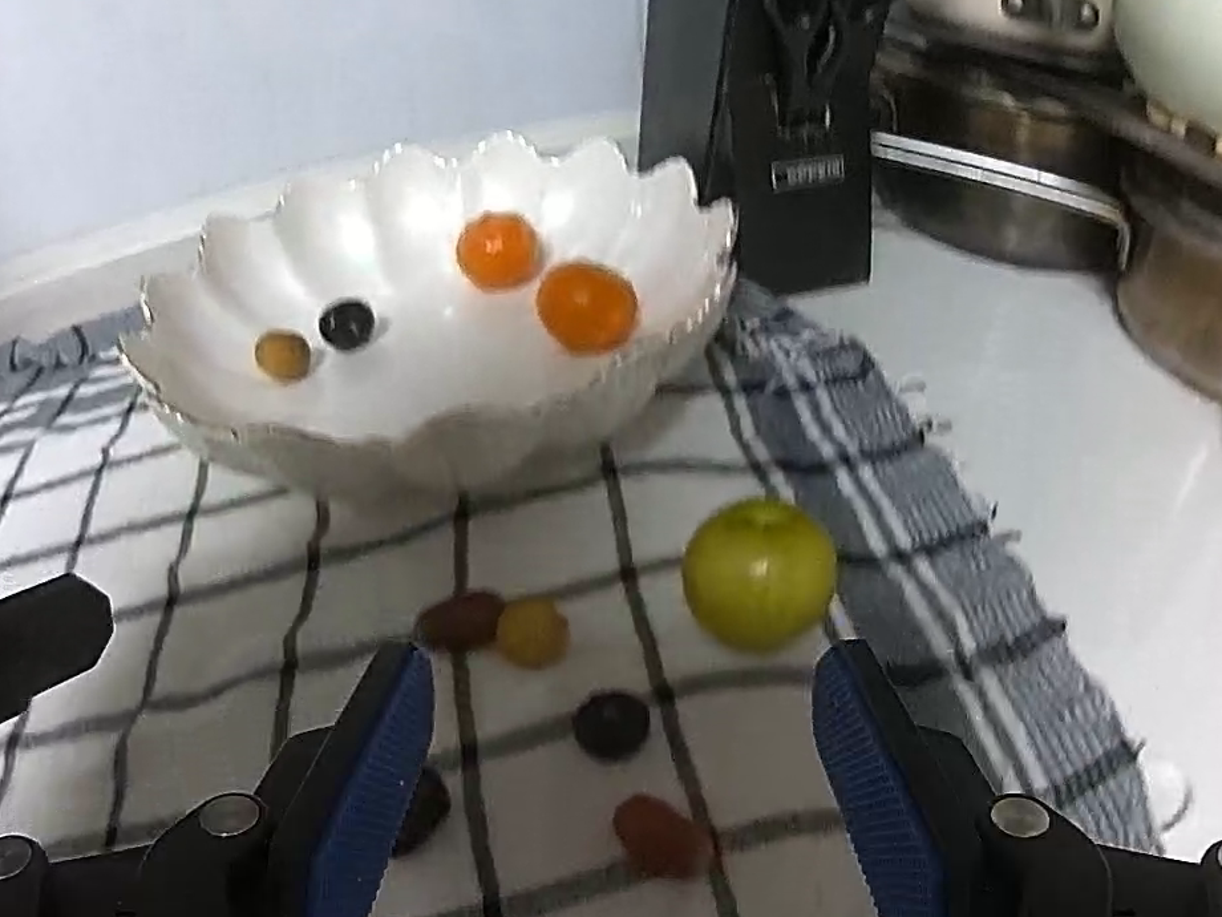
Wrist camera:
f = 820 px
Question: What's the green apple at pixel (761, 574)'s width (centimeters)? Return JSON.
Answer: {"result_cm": 4.7}

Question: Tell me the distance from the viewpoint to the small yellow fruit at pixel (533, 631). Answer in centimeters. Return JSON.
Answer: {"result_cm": 24.8}

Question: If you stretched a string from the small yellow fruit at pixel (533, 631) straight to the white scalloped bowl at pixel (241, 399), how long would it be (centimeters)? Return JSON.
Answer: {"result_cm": 20.4}

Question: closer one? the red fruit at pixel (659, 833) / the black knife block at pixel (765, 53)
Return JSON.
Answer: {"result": "red fruit"}

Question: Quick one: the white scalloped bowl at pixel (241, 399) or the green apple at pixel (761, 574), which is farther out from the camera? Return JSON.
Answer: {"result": "white scalloped bowl"}

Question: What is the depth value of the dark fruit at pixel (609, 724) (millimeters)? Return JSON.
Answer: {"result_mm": 226}

